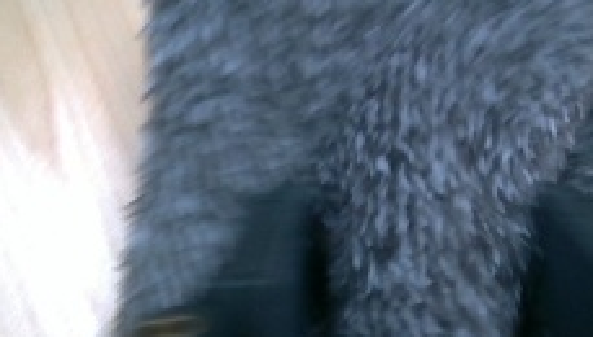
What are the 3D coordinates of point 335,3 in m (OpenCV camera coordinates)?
(0.008, -0.032, 0.111)

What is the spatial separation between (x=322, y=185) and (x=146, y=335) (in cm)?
3.8

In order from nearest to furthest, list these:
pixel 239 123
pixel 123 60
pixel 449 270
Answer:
pixel 449 270 < pixel 239 123 < pixel 123 60

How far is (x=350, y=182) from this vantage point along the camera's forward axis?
0.090 m

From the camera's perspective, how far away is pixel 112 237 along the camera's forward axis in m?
0.129

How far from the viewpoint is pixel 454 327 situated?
3.02 inches

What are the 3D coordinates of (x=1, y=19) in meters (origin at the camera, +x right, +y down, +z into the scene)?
(-0.074, -0.038, 0.154)

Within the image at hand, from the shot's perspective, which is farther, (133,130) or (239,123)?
(133,130)

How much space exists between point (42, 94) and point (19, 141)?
13mm

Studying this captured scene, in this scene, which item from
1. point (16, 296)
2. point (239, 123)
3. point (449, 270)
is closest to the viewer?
point (449, 270)

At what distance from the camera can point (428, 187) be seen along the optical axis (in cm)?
8.6

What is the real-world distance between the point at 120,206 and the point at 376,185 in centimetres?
6.8

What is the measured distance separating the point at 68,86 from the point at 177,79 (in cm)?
5.0

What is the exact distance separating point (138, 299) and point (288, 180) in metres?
0.030

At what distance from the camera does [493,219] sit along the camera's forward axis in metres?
0.084

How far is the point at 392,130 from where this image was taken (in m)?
0.092

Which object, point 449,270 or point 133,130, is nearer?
point 449,270

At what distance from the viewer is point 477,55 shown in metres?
0.096

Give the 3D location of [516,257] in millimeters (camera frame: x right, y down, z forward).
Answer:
(34, 14, 83)

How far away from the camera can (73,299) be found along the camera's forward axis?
0.406 ft

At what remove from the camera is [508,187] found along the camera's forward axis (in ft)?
0.284
